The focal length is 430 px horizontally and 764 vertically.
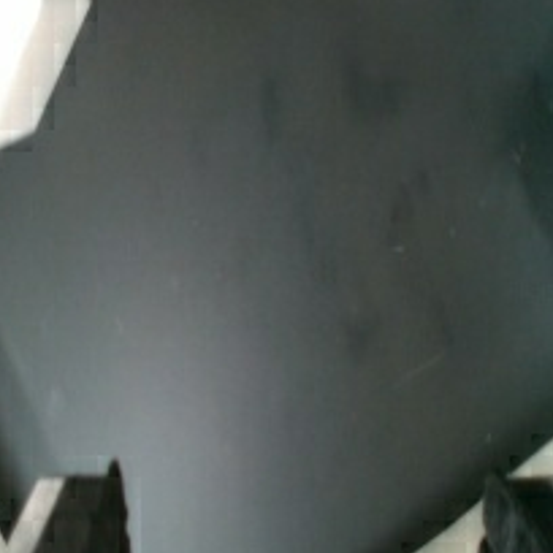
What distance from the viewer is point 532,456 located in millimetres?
186

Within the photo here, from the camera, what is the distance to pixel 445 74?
15.7cm

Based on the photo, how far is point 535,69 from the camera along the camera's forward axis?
6.20 inches

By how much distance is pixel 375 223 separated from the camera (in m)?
0.167

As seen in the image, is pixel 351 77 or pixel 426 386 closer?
pixel 351 77

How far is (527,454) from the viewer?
0.608 ft

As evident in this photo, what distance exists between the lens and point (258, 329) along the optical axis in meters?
0.173

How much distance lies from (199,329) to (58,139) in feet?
0.215

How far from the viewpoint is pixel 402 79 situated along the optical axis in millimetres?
157

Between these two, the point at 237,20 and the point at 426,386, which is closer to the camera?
the point at 237,20

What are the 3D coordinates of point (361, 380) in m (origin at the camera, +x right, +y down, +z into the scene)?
(0.036, 0.024, 0.178)

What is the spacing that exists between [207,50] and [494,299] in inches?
4.92

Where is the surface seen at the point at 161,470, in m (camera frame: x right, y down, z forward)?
(-0.049, 0.047, 0.184)

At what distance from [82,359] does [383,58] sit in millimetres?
135

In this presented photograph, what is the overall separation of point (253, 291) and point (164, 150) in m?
0.046

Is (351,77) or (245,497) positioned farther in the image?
(245,497)

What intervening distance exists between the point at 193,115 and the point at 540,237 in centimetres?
13.7

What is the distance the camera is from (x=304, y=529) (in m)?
0.190

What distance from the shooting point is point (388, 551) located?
7.60 inches

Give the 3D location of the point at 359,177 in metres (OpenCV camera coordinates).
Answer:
(0.032, -0.021, 0.163)

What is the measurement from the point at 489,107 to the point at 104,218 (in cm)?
14.7
